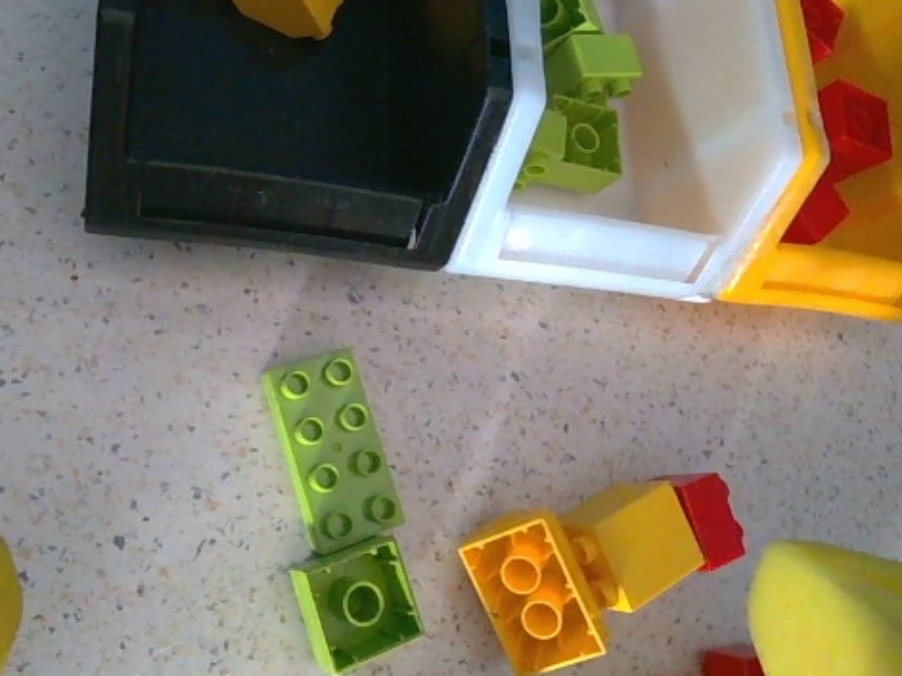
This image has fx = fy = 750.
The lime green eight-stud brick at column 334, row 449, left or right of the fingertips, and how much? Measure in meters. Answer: About 0.016 m to the left.
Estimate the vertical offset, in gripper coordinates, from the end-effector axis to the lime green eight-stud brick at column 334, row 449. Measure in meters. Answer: Move the gripper 0.084 m down.
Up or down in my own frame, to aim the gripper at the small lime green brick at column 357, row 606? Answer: It's down.
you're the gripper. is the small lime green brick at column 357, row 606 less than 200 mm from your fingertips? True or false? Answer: True
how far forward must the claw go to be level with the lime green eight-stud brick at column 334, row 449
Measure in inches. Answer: 5.2 in forward.
